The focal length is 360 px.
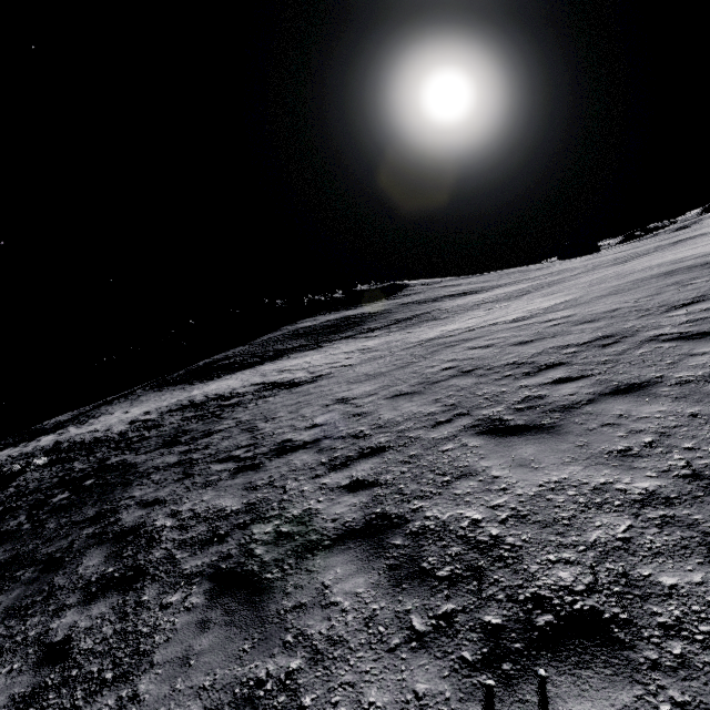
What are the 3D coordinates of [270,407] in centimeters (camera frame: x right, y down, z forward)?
(-342, 212, 1430)

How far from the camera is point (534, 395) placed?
612 centimetres

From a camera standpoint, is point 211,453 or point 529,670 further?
point 211,453

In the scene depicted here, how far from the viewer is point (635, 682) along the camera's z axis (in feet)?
6.38

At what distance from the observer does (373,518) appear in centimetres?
434

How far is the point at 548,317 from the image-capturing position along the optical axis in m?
13.1

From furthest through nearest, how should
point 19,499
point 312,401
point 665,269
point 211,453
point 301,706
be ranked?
point 665,269 → point 19,499 → point 312,401 → point 211,453 → point 301,706

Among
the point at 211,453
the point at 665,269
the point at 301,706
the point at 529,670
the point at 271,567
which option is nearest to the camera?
the point at 529,670

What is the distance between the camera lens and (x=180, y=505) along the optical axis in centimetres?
746

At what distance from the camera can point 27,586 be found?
6.61 metres

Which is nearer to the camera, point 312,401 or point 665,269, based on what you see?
point 312,401

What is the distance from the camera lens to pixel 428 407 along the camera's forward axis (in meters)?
7.45

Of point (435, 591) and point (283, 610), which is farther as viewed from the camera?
point (283, 610)

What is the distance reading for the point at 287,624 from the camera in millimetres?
3316

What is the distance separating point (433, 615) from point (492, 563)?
2.20 feet

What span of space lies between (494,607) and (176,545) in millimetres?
5111

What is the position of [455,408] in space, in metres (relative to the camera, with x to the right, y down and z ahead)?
(1.93, 1.04, 6.84)

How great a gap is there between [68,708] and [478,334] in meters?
14.5

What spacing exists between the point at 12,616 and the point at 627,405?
9.80 metres

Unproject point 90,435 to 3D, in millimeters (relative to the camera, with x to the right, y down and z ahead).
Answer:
(-16863, 5126, 22625)

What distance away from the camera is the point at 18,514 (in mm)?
12367

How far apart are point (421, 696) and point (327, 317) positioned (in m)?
58.9

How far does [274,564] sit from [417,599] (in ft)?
6.53
